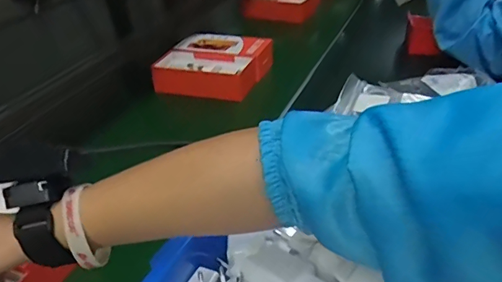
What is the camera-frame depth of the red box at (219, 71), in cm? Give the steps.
Edges: (153, 63), (267, 72)
Actual size across the view ≈ 22.1 cm
Size in pixels = sqrt((267 - 153)^2 + (72 - 63)^2) = 114 px
Focal length ≈ 460 px
Depth = focal length * actual size / size in pixels = 460 * 22.1 / 114 = 89.2 cm
